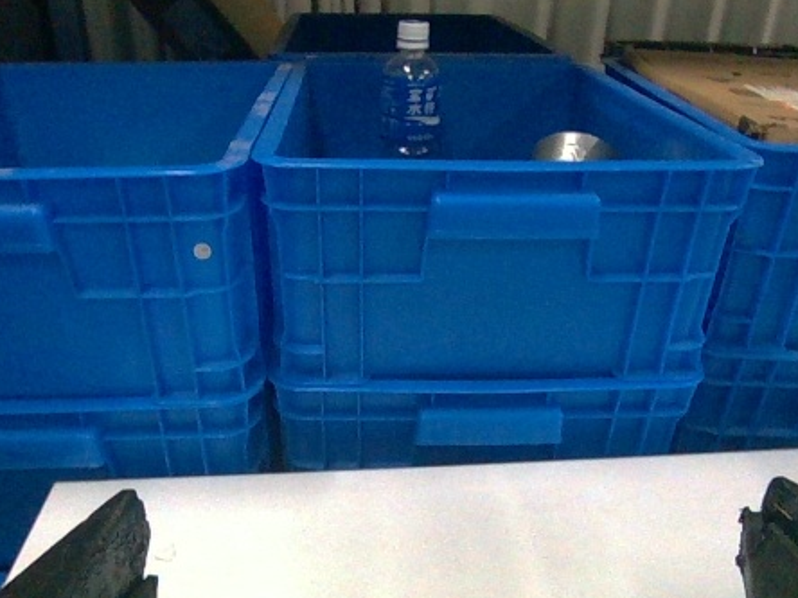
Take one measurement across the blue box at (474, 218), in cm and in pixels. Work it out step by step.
Actual size ≈ 29.4 cm
Edge pixels: (270, 218), (734, 218)
Apparent size = 734 - 270 = 464 px
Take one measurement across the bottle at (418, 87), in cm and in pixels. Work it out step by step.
Actual size ≈ 5.7 cm
Edge pixels: (381, 87), (439, 87)
Apparent size = 439 - 381 = 58 px
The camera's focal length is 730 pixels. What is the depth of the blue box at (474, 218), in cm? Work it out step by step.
Distance from the camera = focal length · actual size / apparent size = 730 · 29.4 / 464 = 46.3 cm
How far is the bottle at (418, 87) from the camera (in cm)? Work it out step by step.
Distance from the camera = focal length · actual size / apparent size = 730 · 5.7 / 58 = 71.7 cm
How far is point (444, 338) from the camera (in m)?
0.50
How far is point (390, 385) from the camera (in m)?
0.51
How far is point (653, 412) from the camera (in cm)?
53.0
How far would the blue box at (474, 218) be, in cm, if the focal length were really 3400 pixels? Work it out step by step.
Distance from the camera = focal length · actual size / apparent size = 3400 · 29.4 / 464 = 215.4 cm
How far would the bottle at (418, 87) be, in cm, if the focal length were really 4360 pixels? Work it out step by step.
Distance from the camera = focal length · actual size / apparent size = 4360 · 5.7 / 58 = 428.5 cm
